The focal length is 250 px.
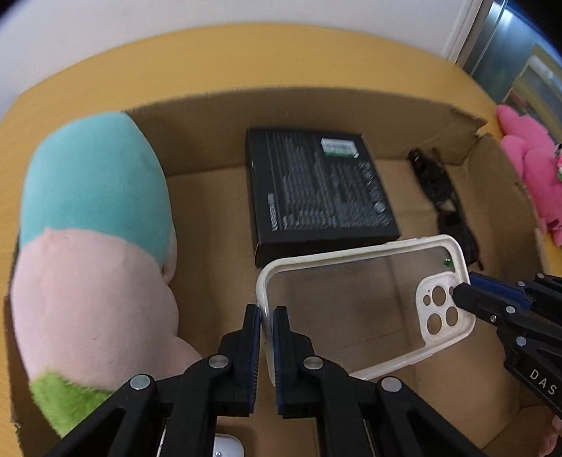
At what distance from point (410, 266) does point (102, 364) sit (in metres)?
0.206

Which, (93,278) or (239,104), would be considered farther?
(239,104)

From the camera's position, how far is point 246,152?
0.608 ft

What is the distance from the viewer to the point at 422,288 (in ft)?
0.457

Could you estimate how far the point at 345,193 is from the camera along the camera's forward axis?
6.52 inches

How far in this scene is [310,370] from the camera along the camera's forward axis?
7.1 centimetres

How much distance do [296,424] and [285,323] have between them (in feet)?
0.311

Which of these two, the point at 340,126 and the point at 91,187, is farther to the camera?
the point at 340,126

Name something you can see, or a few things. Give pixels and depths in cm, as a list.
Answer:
- large plush toy (97, 256): 8.5 cm
- open cardboard box (306, 104): 18.1 cm

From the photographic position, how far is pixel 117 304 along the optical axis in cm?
8.6

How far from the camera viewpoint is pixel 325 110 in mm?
189

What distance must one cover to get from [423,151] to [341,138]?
125 mm

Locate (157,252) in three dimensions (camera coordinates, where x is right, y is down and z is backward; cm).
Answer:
(-6.8, 1.2, -12.7)

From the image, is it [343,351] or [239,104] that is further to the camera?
[239,104]

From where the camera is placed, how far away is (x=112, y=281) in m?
0.087

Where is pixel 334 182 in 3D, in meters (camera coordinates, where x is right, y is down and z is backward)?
(0.037, -0.031, -0.169)

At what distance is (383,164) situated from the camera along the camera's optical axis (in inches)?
9.58

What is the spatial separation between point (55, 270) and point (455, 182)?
36.0cm
